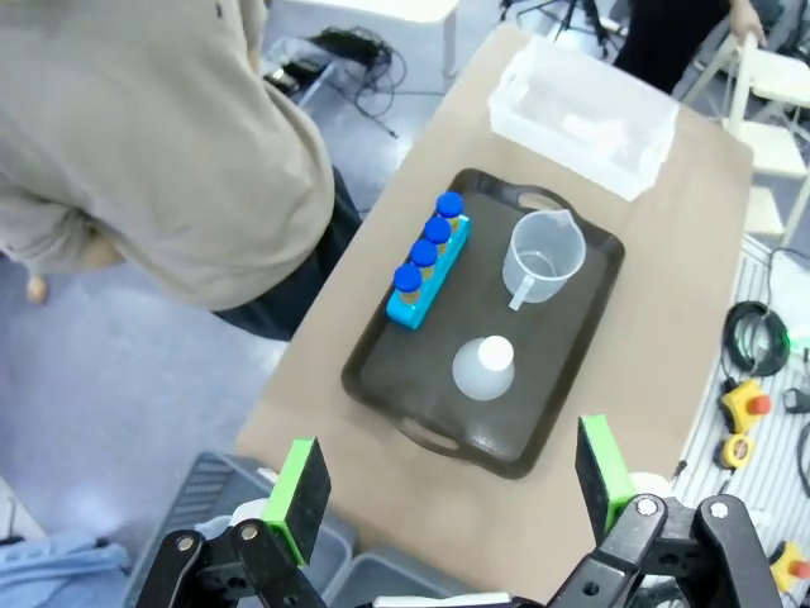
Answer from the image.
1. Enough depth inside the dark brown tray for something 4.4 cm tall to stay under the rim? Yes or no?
No
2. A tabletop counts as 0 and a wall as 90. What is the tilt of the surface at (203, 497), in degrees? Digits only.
87
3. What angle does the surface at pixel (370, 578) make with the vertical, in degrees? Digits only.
88
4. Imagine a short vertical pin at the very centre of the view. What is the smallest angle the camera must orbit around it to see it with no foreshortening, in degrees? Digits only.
74
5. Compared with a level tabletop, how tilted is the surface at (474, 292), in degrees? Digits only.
1
